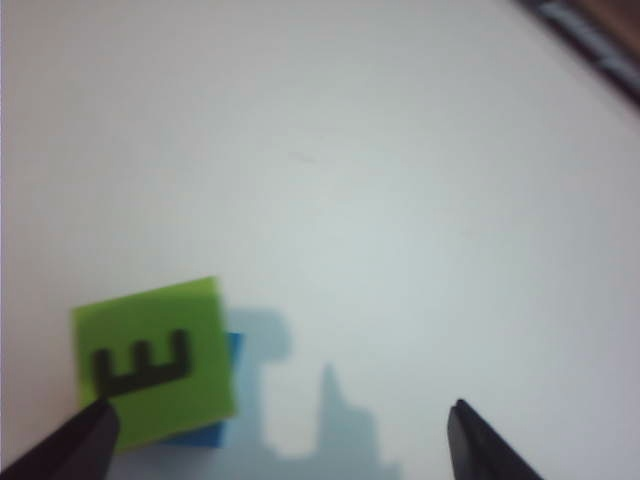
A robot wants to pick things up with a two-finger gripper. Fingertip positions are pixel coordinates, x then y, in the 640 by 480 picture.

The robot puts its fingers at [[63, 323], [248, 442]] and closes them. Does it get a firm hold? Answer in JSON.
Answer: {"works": true}

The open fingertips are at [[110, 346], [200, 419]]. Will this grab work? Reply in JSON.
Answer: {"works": false, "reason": "too_narrow"}

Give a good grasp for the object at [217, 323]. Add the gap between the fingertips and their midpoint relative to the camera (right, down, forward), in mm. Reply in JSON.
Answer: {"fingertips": [[68, 395], [258, 344]], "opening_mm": 71, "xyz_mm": [-61, 51, 178]}

